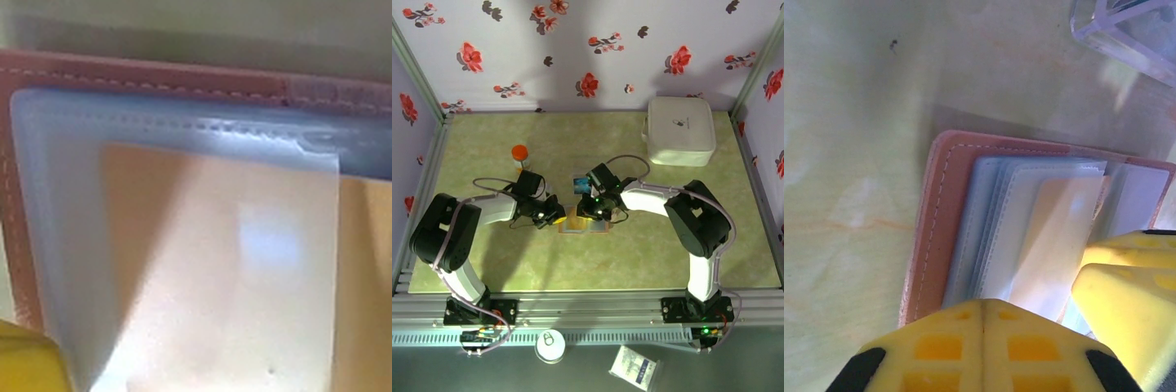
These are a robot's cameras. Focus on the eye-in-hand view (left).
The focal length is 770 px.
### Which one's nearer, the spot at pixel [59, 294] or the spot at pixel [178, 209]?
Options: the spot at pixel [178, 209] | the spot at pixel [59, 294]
the spot at pixel [178, 209]

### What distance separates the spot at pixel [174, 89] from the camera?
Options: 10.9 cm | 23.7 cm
10.9 cm

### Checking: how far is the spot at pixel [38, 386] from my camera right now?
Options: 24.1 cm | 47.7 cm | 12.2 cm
12.2 cm

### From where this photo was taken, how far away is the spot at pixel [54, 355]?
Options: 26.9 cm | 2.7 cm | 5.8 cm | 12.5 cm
12.5 cm

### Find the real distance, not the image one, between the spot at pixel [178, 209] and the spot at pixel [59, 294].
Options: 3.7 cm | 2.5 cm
3.7 cm

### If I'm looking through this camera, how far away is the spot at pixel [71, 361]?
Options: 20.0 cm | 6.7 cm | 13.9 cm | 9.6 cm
13.9 cm

